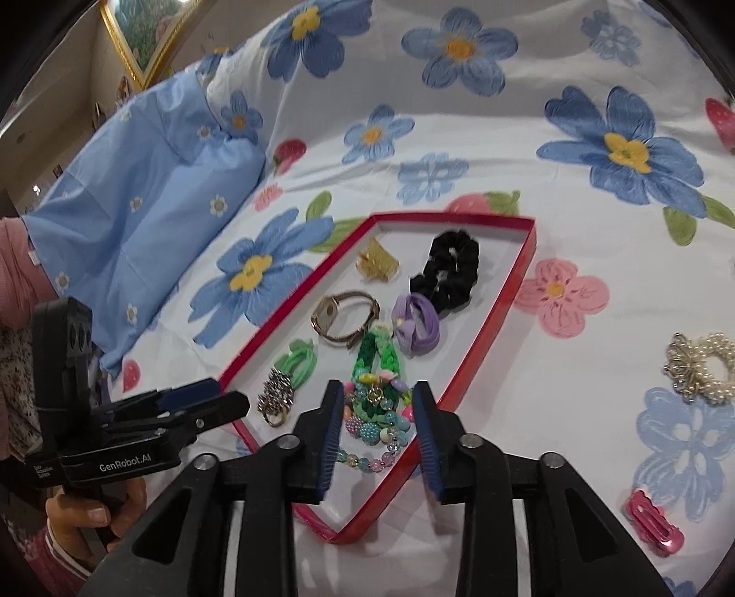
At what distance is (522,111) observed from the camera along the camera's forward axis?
30.5cm

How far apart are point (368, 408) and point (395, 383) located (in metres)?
0.025

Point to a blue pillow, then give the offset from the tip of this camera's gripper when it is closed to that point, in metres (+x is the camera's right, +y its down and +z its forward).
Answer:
[152, 230], offset (-0.510, -0.232, 0.353)

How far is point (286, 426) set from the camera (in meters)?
0.217

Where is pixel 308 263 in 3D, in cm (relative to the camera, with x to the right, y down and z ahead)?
(-8.5, -6.6, 35.7)

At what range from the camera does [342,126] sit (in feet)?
1.544

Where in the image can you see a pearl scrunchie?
[701,368]

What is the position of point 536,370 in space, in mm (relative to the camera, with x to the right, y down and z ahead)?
(108, 37, 163)

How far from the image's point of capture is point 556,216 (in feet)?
0.754

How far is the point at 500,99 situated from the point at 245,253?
0.503 m

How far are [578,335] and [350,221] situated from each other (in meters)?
0.324

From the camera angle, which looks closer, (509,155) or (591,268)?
(591,268)

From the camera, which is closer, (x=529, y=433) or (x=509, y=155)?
(x=529, y=433)

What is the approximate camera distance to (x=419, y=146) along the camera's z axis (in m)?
0.389

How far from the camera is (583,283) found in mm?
182

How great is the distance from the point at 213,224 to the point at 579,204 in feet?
2.200

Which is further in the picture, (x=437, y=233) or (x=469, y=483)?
(x=437, y=233)

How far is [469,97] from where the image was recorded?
329 millimetres

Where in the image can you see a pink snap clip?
[655, 528]

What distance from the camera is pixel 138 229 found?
0.490 metres
